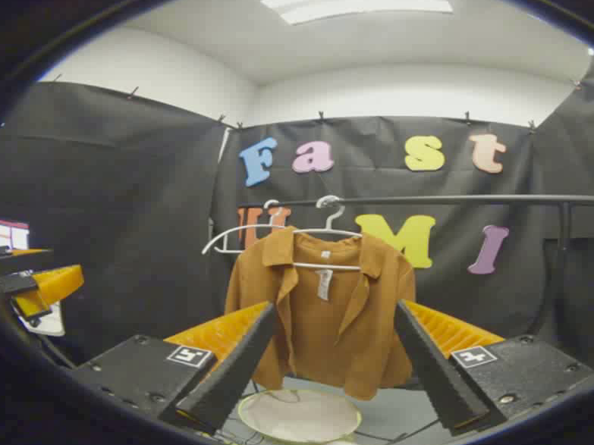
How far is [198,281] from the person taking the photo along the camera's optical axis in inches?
44.15

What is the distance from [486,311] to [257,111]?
2068 mm

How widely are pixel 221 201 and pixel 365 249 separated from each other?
3.390ft

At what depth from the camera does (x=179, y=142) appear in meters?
1.071

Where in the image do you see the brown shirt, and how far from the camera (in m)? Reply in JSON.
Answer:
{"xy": [325, 311], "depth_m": 0.518}

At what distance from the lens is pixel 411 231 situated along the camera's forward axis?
917 millimetres

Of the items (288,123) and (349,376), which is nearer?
(349,376)

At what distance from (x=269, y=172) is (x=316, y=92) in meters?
0.749

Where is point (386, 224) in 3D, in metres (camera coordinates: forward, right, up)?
(0.972, 0.396, -0.004)

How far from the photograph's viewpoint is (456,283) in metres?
0.802

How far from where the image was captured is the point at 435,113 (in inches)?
37.08

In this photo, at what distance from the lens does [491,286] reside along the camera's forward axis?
2.337 feet

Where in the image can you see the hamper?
(299, 415)

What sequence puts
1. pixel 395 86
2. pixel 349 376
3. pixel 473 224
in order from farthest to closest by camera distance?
pixel 395 86 > pixel 473 224 > pixel 349 376

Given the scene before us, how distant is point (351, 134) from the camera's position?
41.25 inches

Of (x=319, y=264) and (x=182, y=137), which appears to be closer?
(x=319, y=264)

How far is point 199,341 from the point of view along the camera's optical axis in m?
0.092

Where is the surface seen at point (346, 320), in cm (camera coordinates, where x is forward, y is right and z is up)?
(48.0, 10.8, -25.7)
